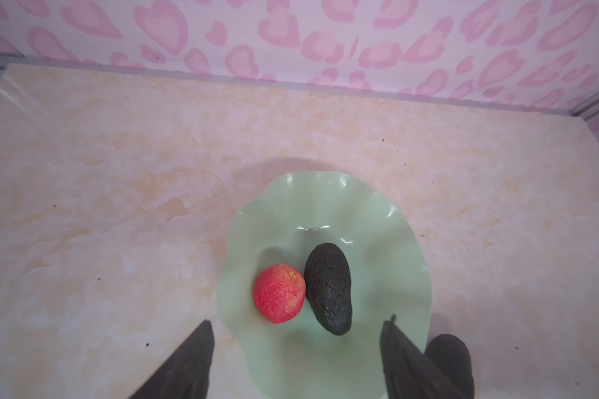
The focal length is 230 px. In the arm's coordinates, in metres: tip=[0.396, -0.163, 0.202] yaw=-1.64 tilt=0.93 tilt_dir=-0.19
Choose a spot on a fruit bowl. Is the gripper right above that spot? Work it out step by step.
Fruit bowl: at (311, 367)
Spot straight below the gripper: (267, 328)
Error right in the image: about 0.044 m
Error up in the image: about -0.032 m
Image right, in the arm's axes = (cos(yaw), sin(yaw)) = (cos(-1.64), sin(-1.64)) = (-0.069, -0.998)
Image up, in the arm's axes = (-sin(yaw), cos(yaw)) = (0.998, -0.069)
Move = error right * image right + error up * image up = 0.044 * (-0.069, -0.998) + (-0.032) * (0.998, -0.069) = (-0.035, -0.042) m
Goal = tip + move = (0.396, -0.163) + (-0.035, -0.042) = (0.361, -0.205) m
Distance to move = sqrt((-0.035)^2 + (-0.042)^2) = 0.055 m
Lined up (within 0.02 m)? 0.055 >= 0.02, so no
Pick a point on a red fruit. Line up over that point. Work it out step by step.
Red fruit: at (280, 285)
Spot straight below the gripper: (267, 328)
Error right in the image: about 0.008 m
Error up in the image: about 0.037 m
Image right, in the arm's axes = (cos(yaw), sin(yaw)) = (cos(-1.64), sin(-1.64)) = (-0.069, -0.998)
Image up, in the arm's axes = (-sin(yaw), cos(yaw)) = (0.998, -0.069)
Move = error right * image right + error up * image up = 0.008 * (-0.069, -0.998) + 0.037 * (0.998, -0.069) = (0.036, -0.011) m
Goal = tip + move = (0.396, -0.163) + (0.036, -0.011) = (0.432, -0.174) m
Distance to move = sqrt(0.036^2 + (-0.011)^2) = 0.038 m
Lined up before the move (within 0.02 m)? 0.038 >= 0.02, so no
